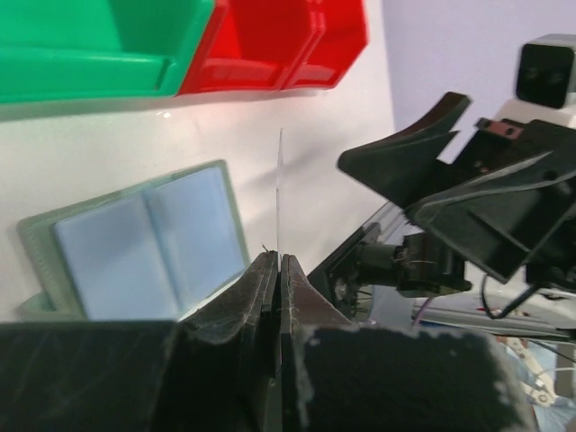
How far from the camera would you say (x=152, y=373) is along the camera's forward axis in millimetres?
30

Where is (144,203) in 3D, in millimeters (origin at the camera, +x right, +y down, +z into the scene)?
(-100, -8, 239)

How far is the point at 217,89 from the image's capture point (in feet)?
0.846

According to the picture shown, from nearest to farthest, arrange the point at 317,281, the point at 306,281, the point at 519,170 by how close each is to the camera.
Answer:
the point at 306,281 → the point at 519,170 → the point at 317,281

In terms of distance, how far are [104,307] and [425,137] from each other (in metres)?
0.244

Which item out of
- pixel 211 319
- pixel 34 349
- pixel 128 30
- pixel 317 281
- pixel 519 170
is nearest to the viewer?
pixel 34 349

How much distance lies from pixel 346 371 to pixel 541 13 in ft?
2.425

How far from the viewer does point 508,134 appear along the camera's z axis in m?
0.243

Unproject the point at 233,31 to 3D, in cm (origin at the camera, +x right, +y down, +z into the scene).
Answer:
(-5.0, -16.2, 30.7)

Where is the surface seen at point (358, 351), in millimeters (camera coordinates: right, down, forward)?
(6, 12, 31)

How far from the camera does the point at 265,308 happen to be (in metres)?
0.086

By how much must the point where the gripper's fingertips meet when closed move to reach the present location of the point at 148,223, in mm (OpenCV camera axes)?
(-93, -11, 91)

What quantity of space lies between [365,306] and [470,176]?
357mm

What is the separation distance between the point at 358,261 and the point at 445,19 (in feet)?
1.539

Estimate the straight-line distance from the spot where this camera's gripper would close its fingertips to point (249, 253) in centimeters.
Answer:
18.8

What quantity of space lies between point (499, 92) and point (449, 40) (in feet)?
0.425

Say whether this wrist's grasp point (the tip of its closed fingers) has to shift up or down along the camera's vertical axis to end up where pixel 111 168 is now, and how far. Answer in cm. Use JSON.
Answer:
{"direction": "up", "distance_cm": 4.6}

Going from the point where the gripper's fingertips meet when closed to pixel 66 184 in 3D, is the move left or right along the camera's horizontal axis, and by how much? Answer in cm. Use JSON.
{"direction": "left", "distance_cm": 12.5}

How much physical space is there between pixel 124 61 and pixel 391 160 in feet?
0.584

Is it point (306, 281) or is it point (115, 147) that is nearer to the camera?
point (306, 281)

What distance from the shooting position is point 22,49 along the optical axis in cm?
14.8

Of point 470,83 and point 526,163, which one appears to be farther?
point 470,83

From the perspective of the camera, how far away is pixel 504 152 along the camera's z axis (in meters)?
0.229

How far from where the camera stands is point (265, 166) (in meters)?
0.352

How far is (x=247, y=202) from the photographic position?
12.99 inches

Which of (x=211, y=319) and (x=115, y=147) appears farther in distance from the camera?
(x=115, y=147)

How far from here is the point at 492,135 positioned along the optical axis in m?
0.251
